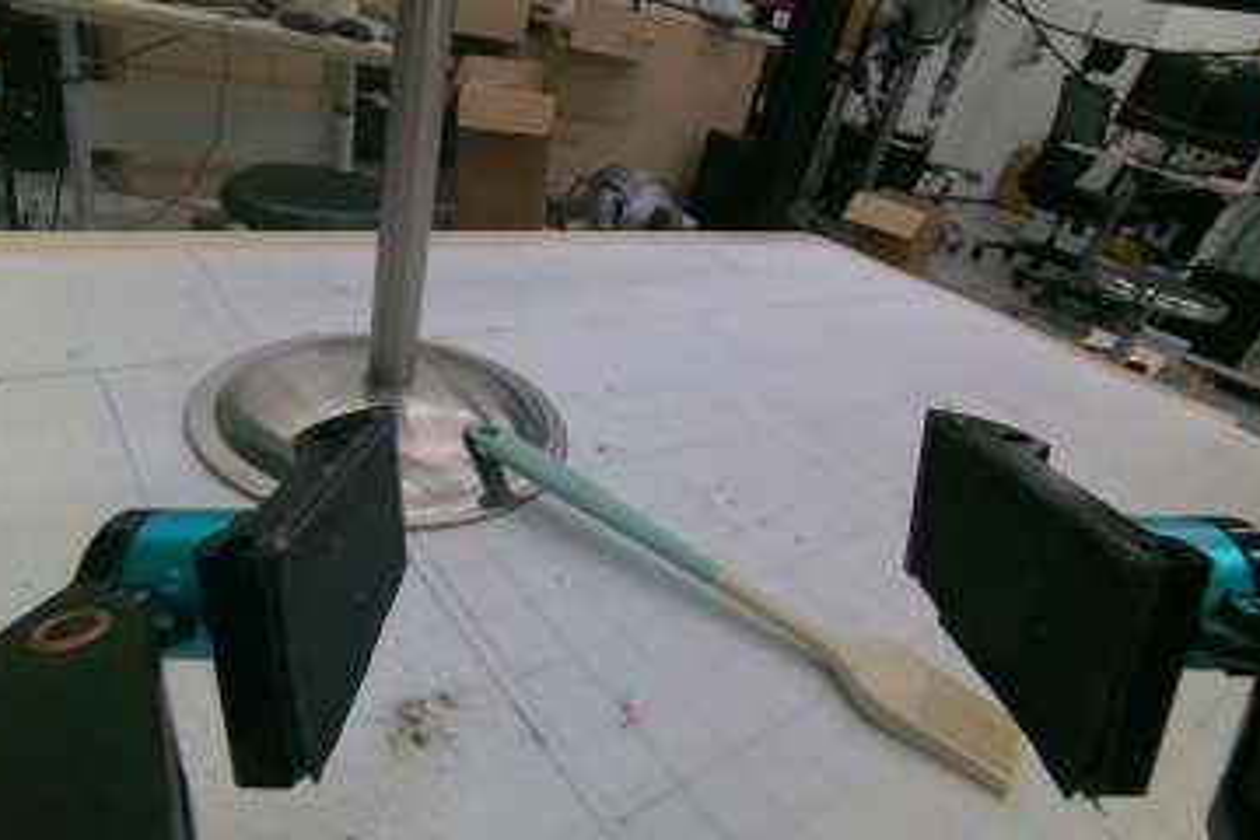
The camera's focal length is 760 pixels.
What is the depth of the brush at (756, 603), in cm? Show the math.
Real size ~ 20.4 cm
Opposite edges: (470, 429), (1014, 761)
Size in pixels = sqrt((1014 - 470)**2 + (761 - 429)**2) = 637 px
Distance from the camera = focal length * real size / size in pixels = 760 * 20.4 / 637 = 24.3 cm
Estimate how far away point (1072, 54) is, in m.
3.950
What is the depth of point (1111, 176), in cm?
407.4
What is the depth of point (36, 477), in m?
0.243
